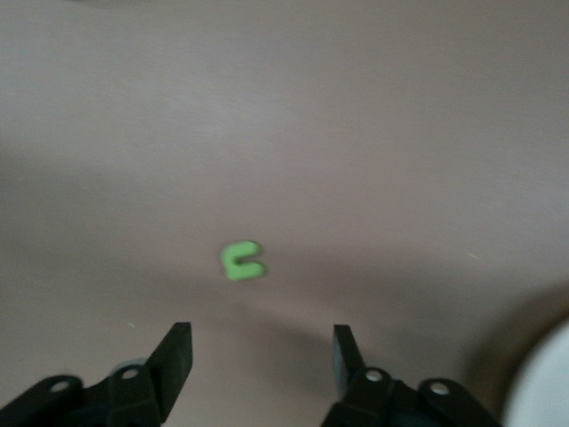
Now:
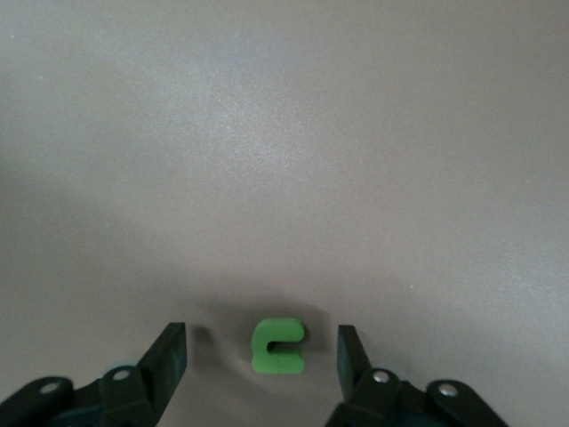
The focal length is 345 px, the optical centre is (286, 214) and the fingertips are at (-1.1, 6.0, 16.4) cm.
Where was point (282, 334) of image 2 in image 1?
[242, 251]
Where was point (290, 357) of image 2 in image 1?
[252, 266]
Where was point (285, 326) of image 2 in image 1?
[244, 246]
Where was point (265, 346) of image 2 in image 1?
[231, 260]
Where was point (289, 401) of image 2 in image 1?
[260, 297]
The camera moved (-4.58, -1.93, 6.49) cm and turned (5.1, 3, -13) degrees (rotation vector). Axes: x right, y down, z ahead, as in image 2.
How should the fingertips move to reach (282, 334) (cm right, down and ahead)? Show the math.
In image 1: (242, 251)
Lens distortion: small
Without the rotation = (242, 251) rotated by (-5.1, -3, 13) degrees = (212, 269)
Disparity in x = 212 - 282 = -70 px
Pixels from centre = 212 - 286 = -74 px
Depth = (focal length × move right - pixels from centre × move ahead) / disparity = (345 × (-4.58) - (-74) × 6.49) / (-70) = (-1580.1 - (-480.26)) / (-70) = -1099.84 / (-70) = 15.7 cm
Right of the camera = (x - centre x) × depth / focal length = (282 - 286) × 15.7 / 345 = -0.2 cm
Down from the camera = (y - centre y) × depth / focal length = (334 - 214) × 15.7 / 345 = 5.5 cm
From the fingertips = (right, down, depth) - fingertips = (-0.2, 5.5, 15.7) - (-1.1, 6.0, 16.4) = (0.9, -0.5, -0.7) cm
Between the fingers? yes
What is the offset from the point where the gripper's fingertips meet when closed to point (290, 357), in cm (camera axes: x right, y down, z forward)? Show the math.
In image 1: (252, 266)
Lens distortion: small
Without the rotation = (252, 266) rotated by (-5.1, -3, 13) degrees = (218, 287)
Disparity in x = 218 - 290 = -72 px
Pixels from centre = 218 - 286 = -68 px
Depth = (focal length × move right - pixels from centre × move ahead) / disparity = (345 × (-4.58) - (-68) × 6.49) / (-72) = (-1580.1 - (-441.32)) / (-72) = -1138.78 / (-72) = 15.8 cm
Right of the camera = (x - centre x) × depth / focal length = (290 - 286) × 15.8 / 345 = 0.2 cm
Down from the camera = (y - centre y) × depth / focal length = (357 - 214) × 15.8 / 345 = 6.5 cm
From the fingertips = (right, down, depth) - fingertips = (0.2, 6.5, 15.8) - (-1.1, 6.0, 16.4) = (1.3, 0.5, -0.6) cm
Between the fingers? yes
